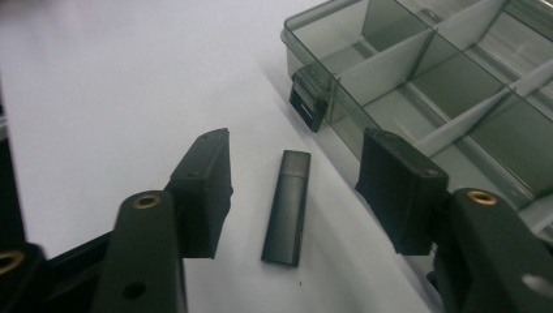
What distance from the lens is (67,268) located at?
6.4cm

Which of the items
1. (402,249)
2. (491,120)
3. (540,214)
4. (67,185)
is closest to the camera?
(402,249)

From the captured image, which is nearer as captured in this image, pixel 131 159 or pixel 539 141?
pixel 539 141

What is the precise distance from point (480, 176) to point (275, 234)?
114mm

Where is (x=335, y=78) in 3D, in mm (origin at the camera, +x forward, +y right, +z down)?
(135, 28, -37)

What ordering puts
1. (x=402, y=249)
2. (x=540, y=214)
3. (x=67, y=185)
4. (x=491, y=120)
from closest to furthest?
(x=402, y=249) < (x=540, y=214) < (x=491, y=120) < (x=67, y=185)

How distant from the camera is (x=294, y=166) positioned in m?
0.154

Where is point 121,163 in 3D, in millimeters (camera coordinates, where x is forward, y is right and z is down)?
(170, -93, 4)

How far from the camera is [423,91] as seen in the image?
174 mm

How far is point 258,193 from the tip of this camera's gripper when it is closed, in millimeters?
49

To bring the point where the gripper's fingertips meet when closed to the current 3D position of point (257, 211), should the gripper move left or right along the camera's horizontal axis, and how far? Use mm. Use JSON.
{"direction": "left", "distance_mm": 19}

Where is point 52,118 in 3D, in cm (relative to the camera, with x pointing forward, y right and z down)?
(18.9, -15.0, -2.6)

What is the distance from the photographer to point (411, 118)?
0.170 m

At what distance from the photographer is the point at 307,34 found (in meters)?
0.169

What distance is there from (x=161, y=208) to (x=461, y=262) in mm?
72

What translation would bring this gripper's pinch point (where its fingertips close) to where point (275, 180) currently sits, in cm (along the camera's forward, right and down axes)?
(4.6, -0.9, 0.7)

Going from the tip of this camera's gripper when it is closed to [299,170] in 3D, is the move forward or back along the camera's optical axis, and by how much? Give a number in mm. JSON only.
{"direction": "forward", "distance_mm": 41}

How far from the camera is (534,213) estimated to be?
0.129 metres

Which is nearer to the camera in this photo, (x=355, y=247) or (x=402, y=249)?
(x=402, y=249)

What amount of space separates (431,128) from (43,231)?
0.226m

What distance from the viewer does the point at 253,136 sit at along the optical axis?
172mm

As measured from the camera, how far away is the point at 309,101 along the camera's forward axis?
152 millimetres

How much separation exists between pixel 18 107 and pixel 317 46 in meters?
0.209

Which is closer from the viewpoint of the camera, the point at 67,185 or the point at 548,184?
the point at 548,184

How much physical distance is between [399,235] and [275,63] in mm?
150

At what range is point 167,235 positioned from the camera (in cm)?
6.0
